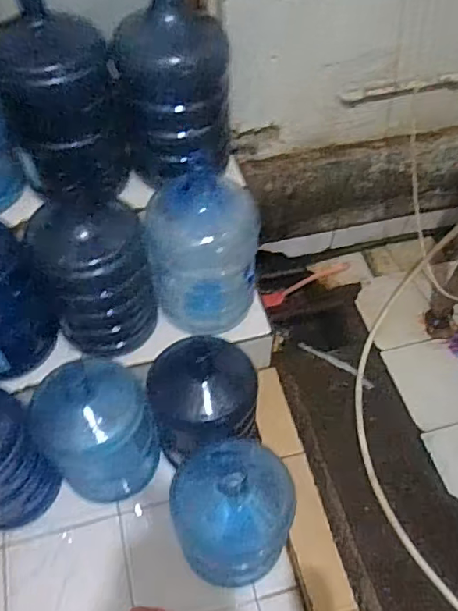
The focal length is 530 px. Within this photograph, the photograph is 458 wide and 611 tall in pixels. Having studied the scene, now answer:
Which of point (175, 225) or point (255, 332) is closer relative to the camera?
point (175, 225)

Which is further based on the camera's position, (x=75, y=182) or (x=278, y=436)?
(x=278, y=436)

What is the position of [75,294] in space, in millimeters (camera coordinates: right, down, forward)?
(-387, -26, 1356)

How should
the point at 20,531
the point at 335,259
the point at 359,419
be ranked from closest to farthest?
1. the point at 20,531
2. the point at 359,419
3. the point at 335,259

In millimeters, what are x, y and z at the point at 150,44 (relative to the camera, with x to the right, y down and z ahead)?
(-171, -573, 1207)

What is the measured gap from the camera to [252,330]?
4.823ft

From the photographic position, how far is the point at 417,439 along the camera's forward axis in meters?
1.523

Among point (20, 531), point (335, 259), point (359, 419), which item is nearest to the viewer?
point (20, 531)

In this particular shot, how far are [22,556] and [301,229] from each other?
4.252 ft

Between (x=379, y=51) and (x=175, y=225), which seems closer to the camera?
(x=175, y=225)

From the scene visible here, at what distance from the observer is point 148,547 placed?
1.344m

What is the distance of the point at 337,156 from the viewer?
1642 millimetres

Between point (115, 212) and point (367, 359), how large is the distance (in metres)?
0.898

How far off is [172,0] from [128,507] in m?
1.216

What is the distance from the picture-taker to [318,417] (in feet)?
5.033

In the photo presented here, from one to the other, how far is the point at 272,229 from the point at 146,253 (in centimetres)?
63.3

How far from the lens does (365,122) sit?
1.568 metres

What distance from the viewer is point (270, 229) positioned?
5.973ft

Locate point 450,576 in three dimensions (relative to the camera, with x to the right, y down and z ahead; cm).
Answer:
(58.2, 71.1, 133.5)

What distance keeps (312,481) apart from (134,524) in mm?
483

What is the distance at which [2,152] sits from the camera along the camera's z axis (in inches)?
50.47

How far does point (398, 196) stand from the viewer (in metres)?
1.838

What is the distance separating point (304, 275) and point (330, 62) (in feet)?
2.456
